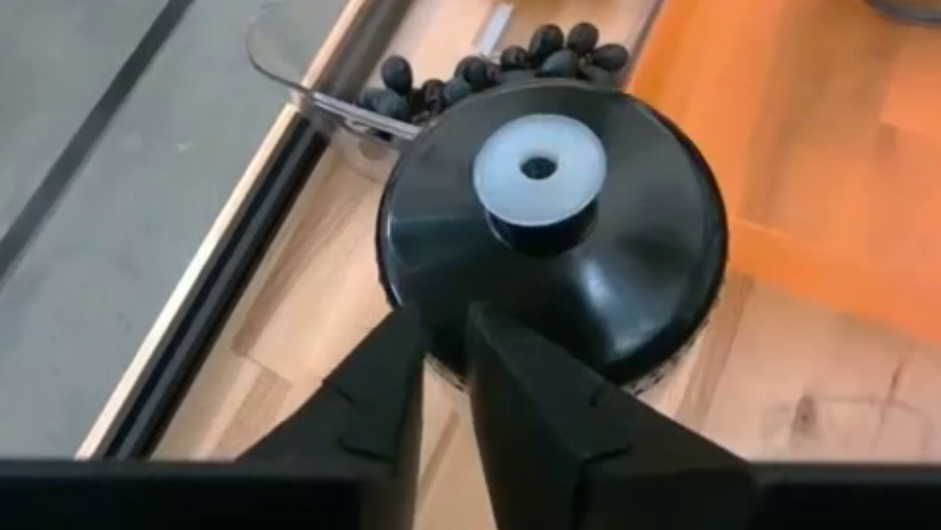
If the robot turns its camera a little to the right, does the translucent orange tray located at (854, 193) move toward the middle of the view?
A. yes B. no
A
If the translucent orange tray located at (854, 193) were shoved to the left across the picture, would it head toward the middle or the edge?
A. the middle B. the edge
A
